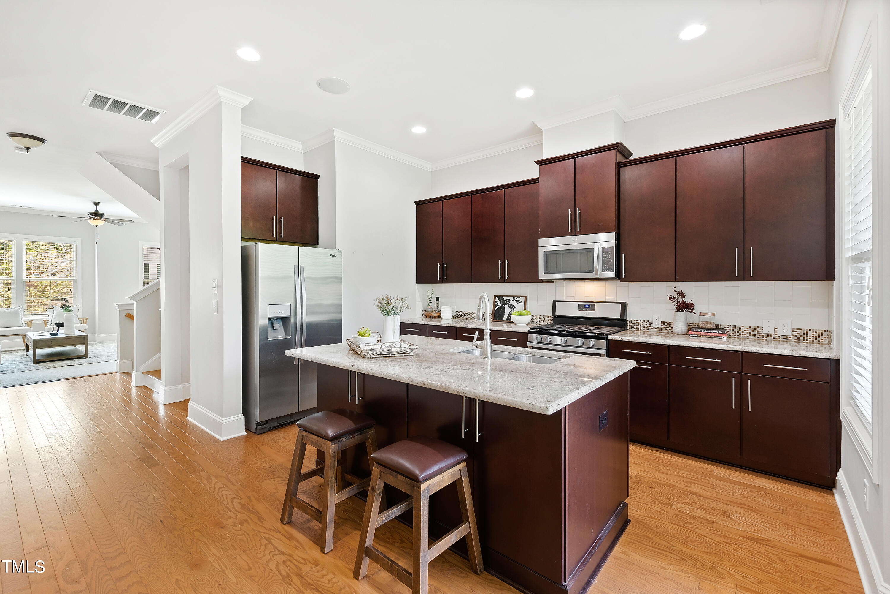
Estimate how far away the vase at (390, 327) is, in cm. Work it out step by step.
Edges: (391, 315), (390, 342)
True span ≈ 19.9 cm
Span in the image = √((391 − 390)² + (342 − 315)²) = 27 px
Focal length ≈ 370 px
Distance = focal length × true span ÷ span in the image = 370 × 19.9 ÷ 27 = 272.7 cm
